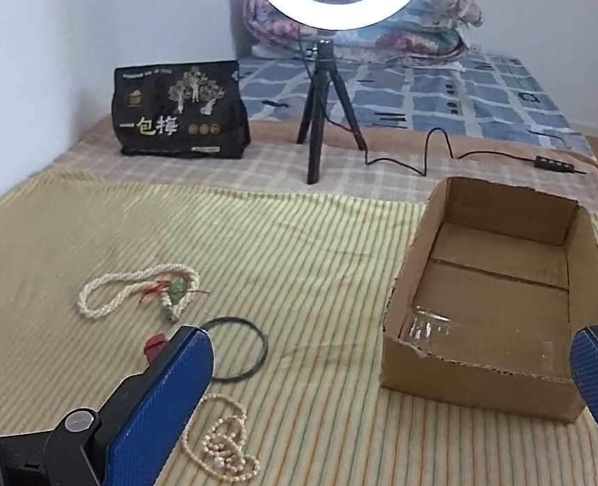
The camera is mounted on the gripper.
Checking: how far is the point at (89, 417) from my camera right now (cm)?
~7.5cm.
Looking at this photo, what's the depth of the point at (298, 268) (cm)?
~44.3cm.
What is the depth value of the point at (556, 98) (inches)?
~60.3in.
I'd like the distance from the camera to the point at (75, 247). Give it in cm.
~48.1cm.
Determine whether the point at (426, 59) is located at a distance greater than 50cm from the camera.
Yes.
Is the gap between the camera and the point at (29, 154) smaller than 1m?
Yes.
